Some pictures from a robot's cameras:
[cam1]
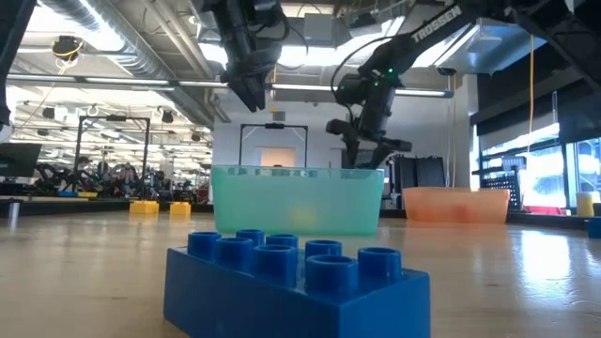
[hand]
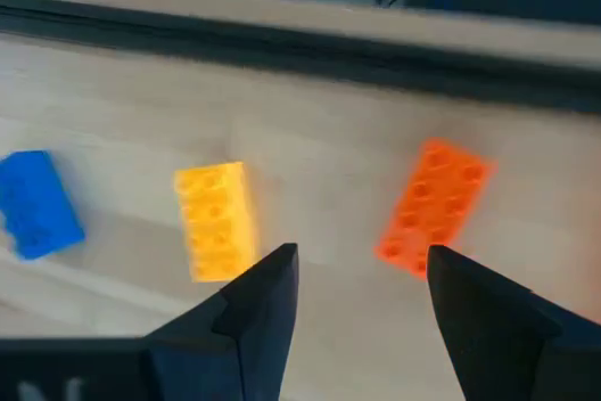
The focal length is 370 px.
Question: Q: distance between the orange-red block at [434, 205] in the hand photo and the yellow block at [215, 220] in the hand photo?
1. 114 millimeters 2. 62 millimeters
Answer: 1. 114 millimeters

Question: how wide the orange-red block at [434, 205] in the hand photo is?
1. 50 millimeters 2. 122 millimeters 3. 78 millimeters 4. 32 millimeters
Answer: 4. 32 millimeters

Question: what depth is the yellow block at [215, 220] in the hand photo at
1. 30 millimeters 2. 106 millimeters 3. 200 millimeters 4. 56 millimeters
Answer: 3. 200 millimeters

